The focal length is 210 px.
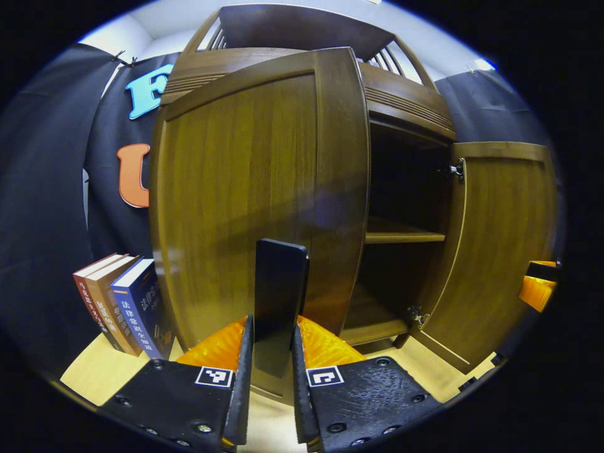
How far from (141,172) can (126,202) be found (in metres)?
0.147

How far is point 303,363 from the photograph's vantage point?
7.6 cm

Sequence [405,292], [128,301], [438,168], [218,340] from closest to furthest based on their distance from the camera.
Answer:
[218,340] → [128,301] → [438,168] → [405,292]

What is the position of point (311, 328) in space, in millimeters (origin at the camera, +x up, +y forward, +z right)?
(-76, 117, 8)

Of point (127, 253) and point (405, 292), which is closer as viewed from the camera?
point (405, 292)

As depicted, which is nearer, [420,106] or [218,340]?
[218,340]

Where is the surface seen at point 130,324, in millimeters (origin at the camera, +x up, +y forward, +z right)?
(-220, 237, -324)

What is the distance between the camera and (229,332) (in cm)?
10.7

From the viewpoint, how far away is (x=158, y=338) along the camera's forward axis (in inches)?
11.58

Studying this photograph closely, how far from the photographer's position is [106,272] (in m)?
0.239

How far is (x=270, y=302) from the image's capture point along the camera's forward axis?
11.9cm

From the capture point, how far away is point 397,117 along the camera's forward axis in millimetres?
259

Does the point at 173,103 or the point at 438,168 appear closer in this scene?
the point at 173,103

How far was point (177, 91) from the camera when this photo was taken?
0.186 m

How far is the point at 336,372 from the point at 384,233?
11.70 inches

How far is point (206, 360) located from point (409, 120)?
1.352 ft

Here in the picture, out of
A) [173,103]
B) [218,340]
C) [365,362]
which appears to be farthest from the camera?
[173,103]

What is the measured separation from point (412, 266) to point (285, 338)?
0.461 metres

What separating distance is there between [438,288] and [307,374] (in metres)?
0.429

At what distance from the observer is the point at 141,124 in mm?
511

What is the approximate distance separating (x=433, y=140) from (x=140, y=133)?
0.940 metres

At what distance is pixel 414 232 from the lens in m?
0.354

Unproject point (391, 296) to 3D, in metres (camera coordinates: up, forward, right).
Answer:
(-0.233, 0.528, 0.275)
